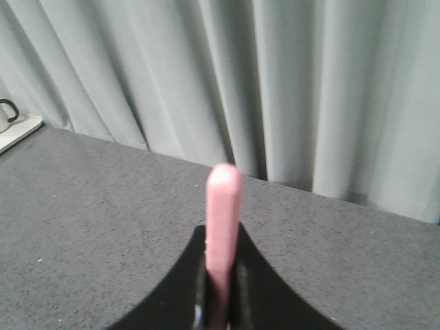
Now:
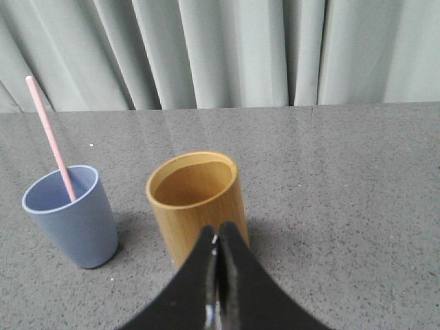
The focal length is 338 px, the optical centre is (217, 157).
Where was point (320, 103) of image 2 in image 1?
out of view
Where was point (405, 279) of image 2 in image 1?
out of view
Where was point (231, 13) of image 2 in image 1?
[394, 101]
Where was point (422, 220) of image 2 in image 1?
out of view
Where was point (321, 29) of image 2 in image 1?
out of view
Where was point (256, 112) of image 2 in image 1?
[397, 221]
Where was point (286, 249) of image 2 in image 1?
out of view
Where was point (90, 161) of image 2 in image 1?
hidden
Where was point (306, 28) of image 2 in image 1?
out of view
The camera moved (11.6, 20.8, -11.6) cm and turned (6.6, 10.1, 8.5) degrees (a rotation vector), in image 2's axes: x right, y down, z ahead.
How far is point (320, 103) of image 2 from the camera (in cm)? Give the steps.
Match in image 1: out of view, so can't triangulate
Estimated depth ≈ 63.6 cm
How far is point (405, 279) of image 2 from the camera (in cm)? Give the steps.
Match in image 1: out of view, so can't triangulate
Estimated depth ≈ 32.6 cm
